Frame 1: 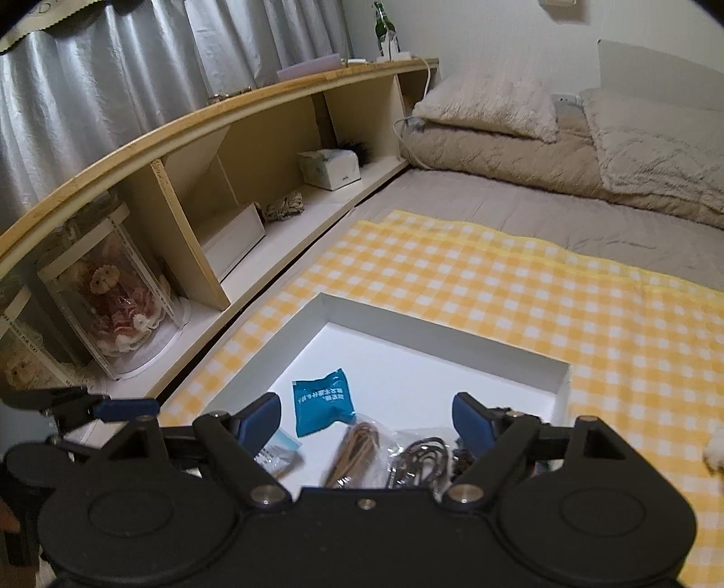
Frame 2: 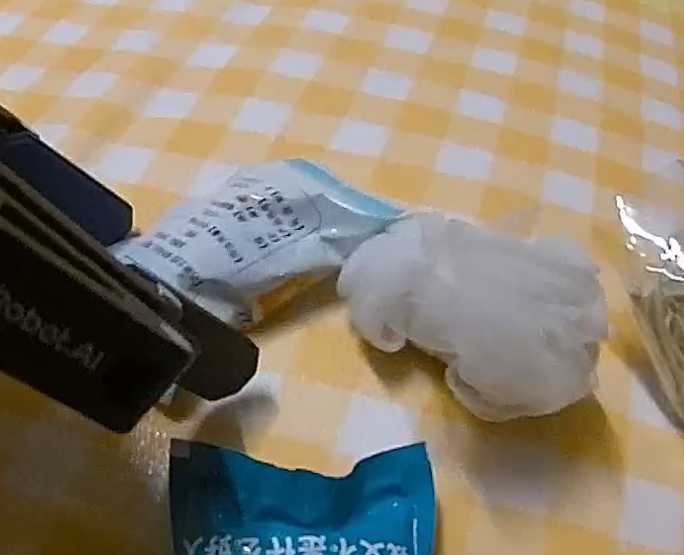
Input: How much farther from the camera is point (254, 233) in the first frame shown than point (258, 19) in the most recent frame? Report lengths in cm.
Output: 29.2 cm
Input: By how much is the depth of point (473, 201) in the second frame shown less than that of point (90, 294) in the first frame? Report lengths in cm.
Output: 13.5 cm
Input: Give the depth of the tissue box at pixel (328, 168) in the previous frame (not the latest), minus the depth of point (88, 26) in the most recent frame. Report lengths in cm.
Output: 40.7 cm
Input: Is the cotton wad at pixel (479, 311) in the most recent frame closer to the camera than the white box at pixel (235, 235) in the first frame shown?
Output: Yes
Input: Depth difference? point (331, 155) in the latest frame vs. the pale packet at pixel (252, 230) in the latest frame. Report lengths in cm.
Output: Approx. 5.4 cm
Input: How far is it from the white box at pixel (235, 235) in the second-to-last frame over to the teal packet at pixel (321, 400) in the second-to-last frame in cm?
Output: Approx. 38.4 cm
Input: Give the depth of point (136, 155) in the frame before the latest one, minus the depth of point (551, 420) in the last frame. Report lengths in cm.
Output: 10.4 cm
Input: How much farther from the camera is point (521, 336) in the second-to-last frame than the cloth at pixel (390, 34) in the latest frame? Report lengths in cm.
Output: 7.5 cm
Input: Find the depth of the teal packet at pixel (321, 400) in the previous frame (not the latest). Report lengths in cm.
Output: Approx. 33.9 cm
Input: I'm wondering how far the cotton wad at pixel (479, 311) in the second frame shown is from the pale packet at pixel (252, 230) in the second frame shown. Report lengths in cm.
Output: Approx. 7.3 cm
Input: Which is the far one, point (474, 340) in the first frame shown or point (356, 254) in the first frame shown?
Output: Point (356, 254) in the first frame shown
